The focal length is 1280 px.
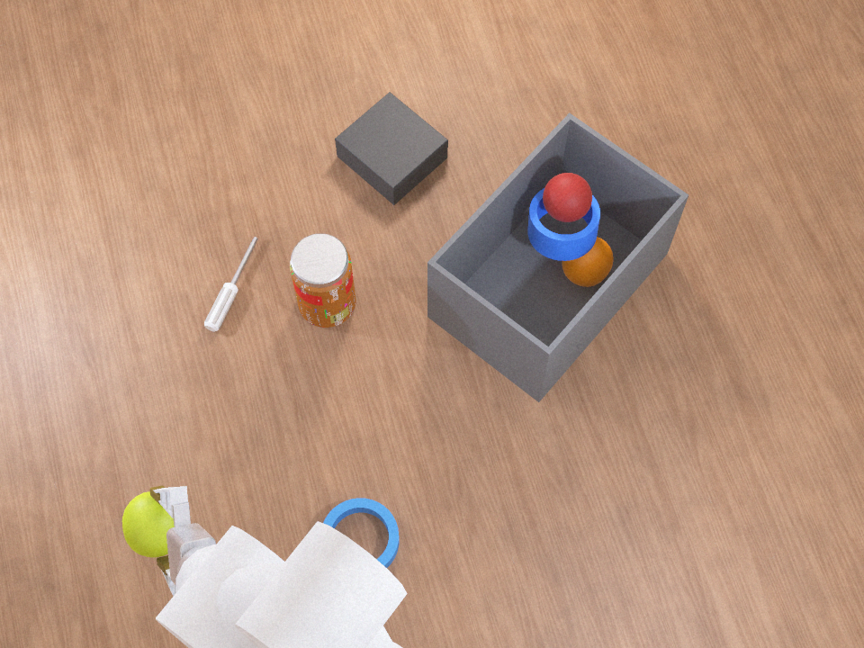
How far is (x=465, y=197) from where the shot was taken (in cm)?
188.3

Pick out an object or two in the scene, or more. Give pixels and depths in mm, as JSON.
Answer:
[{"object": "box", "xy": [391, 148], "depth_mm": 1858}, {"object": "jar", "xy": [323, 280], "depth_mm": 1672}]

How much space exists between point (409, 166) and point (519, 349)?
1.164 ft

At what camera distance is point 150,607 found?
1.636 metres

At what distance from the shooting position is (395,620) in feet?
5.345

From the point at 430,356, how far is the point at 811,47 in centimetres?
79.3

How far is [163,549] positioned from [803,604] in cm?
81.0

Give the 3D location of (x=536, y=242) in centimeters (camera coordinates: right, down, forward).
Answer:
(14.4, -11.2, 174.7)

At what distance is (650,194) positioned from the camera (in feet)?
5.714

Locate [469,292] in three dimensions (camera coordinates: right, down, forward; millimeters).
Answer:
(48, -41, 1631)

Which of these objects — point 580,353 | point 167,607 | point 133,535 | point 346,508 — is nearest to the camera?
point 167,607

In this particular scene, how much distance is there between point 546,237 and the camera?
171.8 centimetres

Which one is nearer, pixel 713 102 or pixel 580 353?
pixel 580 353

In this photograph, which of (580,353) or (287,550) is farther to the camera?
(580,353)

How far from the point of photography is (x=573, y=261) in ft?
5.800

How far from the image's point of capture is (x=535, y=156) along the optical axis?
171.7 centimetres

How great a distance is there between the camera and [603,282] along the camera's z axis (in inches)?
71.78

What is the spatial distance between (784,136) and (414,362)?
0.668m
